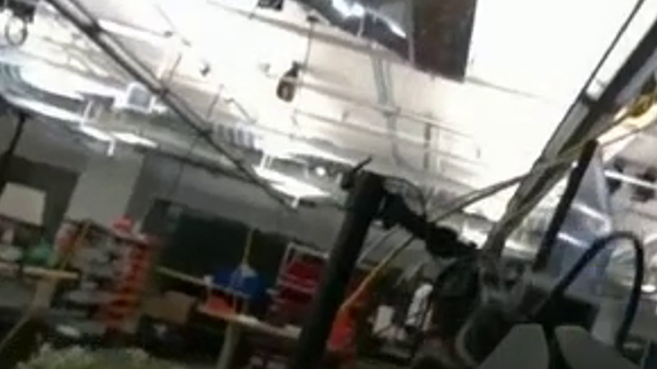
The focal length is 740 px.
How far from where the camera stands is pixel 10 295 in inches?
168.16

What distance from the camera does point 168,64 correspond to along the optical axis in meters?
5.07

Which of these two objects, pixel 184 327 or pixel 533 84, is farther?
pixel 184 327

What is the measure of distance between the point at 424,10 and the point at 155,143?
7.649ft

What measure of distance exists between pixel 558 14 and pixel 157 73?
277.5 cm

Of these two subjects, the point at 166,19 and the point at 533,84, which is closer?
the point at 533,84

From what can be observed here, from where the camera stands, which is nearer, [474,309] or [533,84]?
[474,309]

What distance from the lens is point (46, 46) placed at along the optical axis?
5.11m

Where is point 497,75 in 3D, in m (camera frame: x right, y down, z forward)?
(0.936, -0.604, 4.008)

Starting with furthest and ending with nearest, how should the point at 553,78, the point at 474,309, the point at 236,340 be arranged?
the point at 236,340
the point at 553,78
the point at 474,309

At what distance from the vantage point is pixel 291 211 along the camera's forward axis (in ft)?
16.25

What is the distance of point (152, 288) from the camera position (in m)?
4.79

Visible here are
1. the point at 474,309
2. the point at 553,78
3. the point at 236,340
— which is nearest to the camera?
the point at 474,309

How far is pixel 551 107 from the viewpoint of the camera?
4.11 meters

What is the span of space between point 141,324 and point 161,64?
1.66 metres

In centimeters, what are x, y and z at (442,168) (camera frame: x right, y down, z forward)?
(77.9, -10.7, 492.8)

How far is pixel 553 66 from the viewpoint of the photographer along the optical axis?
3.67 metres

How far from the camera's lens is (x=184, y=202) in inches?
194.77

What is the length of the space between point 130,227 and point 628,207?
317.2 centimetres

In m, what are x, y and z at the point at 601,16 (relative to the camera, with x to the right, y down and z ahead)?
(1.200, -0.747, 3.116)

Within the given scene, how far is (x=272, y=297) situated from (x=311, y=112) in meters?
1.23

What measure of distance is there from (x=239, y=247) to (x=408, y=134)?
1322mm

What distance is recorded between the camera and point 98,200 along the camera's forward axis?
5.01m
